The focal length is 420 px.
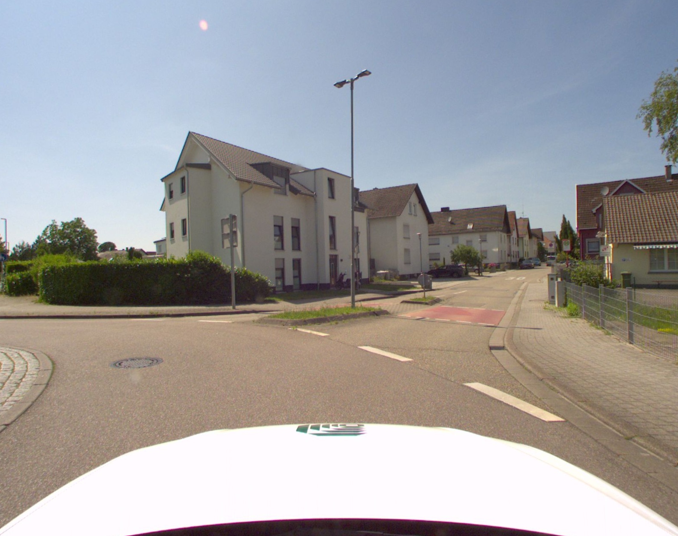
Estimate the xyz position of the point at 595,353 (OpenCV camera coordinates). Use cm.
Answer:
(449, 148, 748)

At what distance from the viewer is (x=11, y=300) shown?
2442 cm

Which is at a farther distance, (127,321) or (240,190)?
(240,190)

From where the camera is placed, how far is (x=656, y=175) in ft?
157

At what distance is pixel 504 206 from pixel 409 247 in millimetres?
35563

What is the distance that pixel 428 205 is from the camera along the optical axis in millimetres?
51429

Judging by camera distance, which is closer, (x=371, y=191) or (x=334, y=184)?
(x=334, y=184)

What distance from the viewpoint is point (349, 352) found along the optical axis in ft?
25.2

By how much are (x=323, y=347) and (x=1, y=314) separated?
15.7m

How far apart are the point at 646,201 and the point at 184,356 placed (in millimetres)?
34661

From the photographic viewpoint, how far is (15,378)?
5.54 meters

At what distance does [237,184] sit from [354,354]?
19.5 meters

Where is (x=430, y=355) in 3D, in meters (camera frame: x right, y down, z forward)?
(1.61, 1.53, 7.43)

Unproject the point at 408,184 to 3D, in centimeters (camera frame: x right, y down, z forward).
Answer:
(811, -966, 4920)

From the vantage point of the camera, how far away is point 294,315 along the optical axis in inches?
472

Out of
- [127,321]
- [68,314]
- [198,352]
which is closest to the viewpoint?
[198,352]

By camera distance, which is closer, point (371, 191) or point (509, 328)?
point (509, 328)

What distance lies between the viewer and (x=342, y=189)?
31.8 m

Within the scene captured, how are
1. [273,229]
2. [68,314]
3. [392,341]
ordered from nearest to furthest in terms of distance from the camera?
[392,341] → [68,314] → [273,229]

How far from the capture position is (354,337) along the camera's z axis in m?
9.37

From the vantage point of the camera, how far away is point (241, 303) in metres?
19.9

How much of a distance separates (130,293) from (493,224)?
6549 centimetres

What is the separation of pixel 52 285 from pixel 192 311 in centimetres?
928
